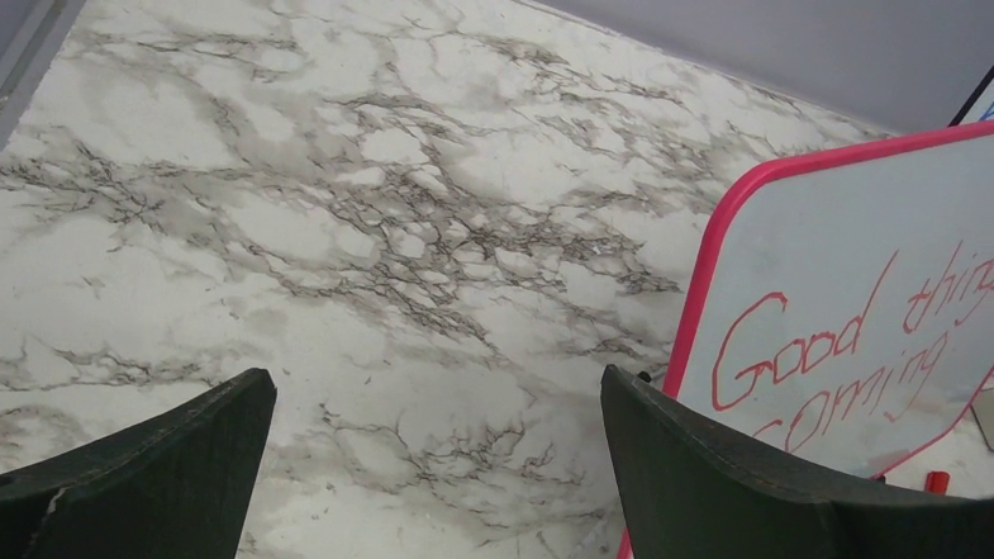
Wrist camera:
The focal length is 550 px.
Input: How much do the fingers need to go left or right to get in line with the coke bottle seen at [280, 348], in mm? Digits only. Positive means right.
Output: Not visible
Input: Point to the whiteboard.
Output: [833, 254]
